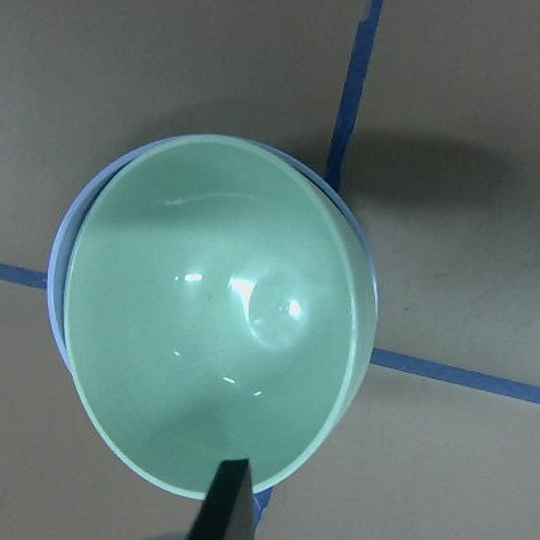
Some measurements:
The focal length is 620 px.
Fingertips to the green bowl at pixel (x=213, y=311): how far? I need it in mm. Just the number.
200
